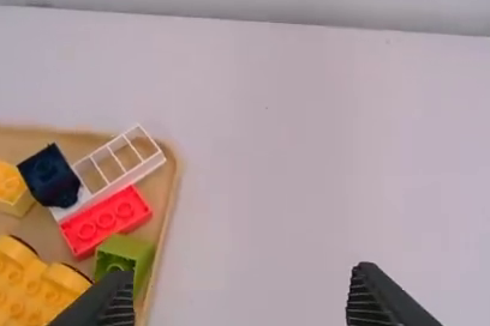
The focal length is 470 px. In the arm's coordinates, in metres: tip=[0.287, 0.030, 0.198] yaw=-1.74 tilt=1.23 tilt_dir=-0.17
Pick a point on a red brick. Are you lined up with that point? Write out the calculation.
Red brick: at (106, 222)
Spot straight below the gripper: below the picture
Gap right in the picture ≈ -0.103 m
Gap up in the picture ≈ 0.152 m
Picture right, in the arm's axes = (cos(yaw), sin(yaw)) = (cos(-1.74), sin(-1.74)) = (-0.168, -0.986)
Picture up, in the arm's axes = (-sin(yaw), cos(yaw)) = (0.986, -0.168)
Move = gap right · picture right + gap up · picture up = -0.103 · (-0.168, -0.986) + 0.152 · (0.986, -0.168) = (0.167, 0.076) m
Goal = tip + move = (0.287, 0.030) + (0.167, 0.076) = (0.454, 0.106) m
Distance to move = √(0.167² + 0.076²) = 0.183 m
Lined up (within 0.02 m)? 0.183 ≥ 0.02, so no
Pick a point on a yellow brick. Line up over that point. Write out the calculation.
Yellow brick: at (0, 181)
Spot straight below the gripper: below the picture
Gap right in the picture ≈ -0.192 m
Gap up in the picture ≈ 0.183 m
Picture right, in the arm's axes = (cos(yaw), sin(yaw)) = (cos(-1.74), sin(-1.74)) = (-0.168, -0.986)
Picture up, in the arm's axes = (-sin(yaw), cos(yaw)) = (0.986, -0.168)
Move = gap right · picture right + gap up · picture up = -0.192 · (-0.168, -0.986) + 0.183 · (0.986, -0.168) = (0.213, 0.159) m
Goal = tip + move = (0.287, 0.030) + (0.213, 0.159) = (0.500, 0.189) m
Distance to move = √(0.213² + 0.159²) = 0.266 m
Lined up before the move (within 0.02 m)? 0.266 ≥ 0.02, so no
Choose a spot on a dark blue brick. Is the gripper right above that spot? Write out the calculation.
Dark blue brick: at (48, 176)
Spot straight below the gripper: below the picture
Gap right in the picture ≈ -0.140 m
Gap up in the picture ≈ 0.166 m
Picture right, in the arm's axes = (cos(yaw), sin(yaw)) = (cos(-1.74), sin(-1.74)) = (-0.168, -0.986)
Picture up, in the arm's axes = (-sin(yaw), cos(yaw)) = (0.986, -0.168)
Move = gap right · picture right + gap up · picture up = -0.140 · (-0.168, -0.986) + 0.166 · (0.986, -0.168) = (0.187, 0.110) m
Goal = tip + move = (0.287, 0.030) + (0.187, 0.110) = (0.474, 0.140) m
Distance to move = √(0.187² + 0.110²) = 0.217 m
Lined up (within 0.02 m)? 0.217 ≥ 0.02, so no
